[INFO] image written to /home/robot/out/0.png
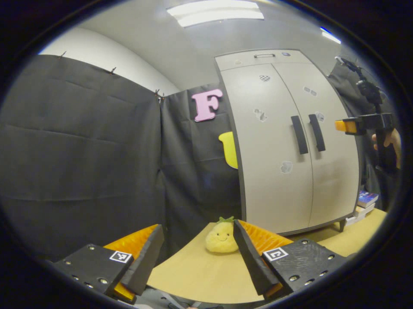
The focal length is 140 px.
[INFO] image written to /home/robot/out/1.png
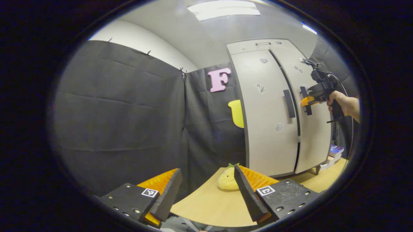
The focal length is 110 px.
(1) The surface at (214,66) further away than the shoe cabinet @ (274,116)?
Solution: Yep
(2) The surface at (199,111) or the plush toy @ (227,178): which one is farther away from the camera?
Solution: The surface at (199,111)
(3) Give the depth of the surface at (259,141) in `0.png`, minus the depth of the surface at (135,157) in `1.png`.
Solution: -11.5cm
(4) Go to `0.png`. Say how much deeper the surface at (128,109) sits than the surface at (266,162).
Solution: 42.9cm
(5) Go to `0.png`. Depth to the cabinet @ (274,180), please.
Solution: 44.6cm
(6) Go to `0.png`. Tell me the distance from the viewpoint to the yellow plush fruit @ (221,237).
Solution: 53.5cm
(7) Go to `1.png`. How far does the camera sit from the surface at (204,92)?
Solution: 117.8cm
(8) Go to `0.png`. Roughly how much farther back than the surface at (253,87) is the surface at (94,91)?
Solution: 9.4cm
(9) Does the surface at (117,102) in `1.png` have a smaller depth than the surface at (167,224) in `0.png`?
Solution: Yep
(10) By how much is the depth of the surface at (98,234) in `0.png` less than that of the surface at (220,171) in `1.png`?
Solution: 44.1cm
